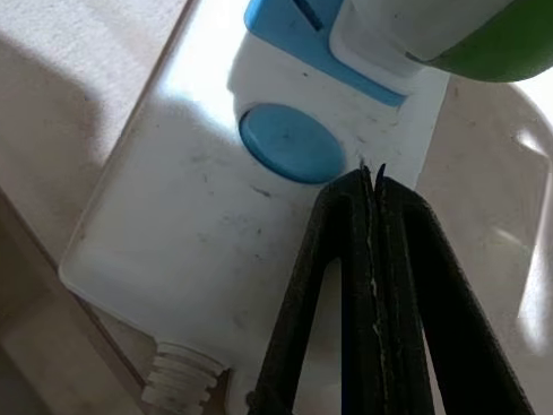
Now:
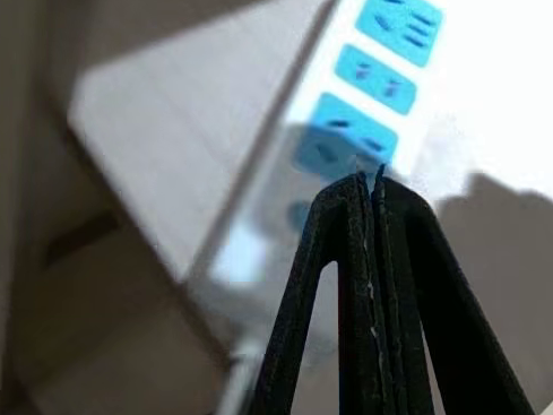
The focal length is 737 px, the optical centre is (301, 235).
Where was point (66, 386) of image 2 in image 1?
[36, 326]
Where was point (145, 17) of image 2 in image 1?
out of view
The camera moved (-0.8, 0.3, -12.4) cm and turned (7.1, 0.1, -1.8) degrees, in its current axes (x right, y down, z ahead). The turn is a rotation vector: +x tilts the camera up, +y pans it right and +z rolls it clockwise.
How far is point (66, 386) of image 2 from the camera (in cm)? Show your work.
In image 1: (36, 326)
Lens distortion: small
With the camera's turn undone = (36, 326) rotated by (-7.1, -0.1, 1.8) degrees = (24, 412)
Parallax in x = 24 - 66 = -42 px
Pixels from centre = 24 - 301 = -277 px
Depth = (focal length · move right - pixels from centre · move ahead) / parallax = (737 · (-0.8) - (-277) · (-12.4)) / (-42) = (-589.6 - 3434.8) / (-42) = -4024.4 / (-42) = 95.8 cm
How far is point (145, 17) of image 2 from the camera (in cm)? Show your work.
In image 1: out of view, so can't triangulate
Depth ≈ 31.3 cm
